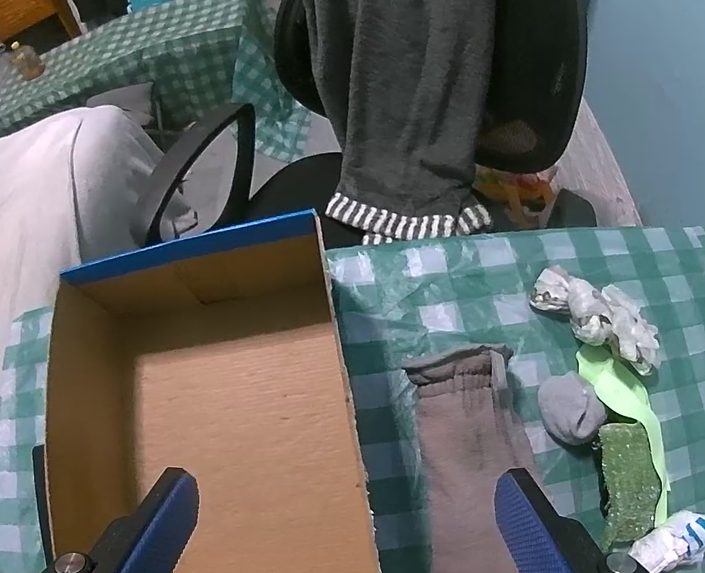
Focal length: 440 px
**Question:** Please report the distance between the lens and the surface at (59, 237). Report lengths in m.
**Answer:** 0.814 m

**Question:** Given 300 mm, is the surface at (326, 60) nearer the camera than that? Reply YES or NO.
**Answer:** NO

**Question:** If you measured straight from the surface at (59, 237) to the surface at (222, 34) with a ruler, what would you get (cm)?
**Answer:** 84.5 cm

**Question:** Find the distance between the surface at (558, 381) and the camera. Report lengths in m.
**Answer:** 0.334 m

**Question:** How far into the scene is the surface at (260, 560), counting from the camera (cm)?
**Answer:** 30.7 cm

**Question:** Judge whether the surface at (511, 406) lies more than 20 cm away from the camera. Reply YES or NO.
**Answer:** YES

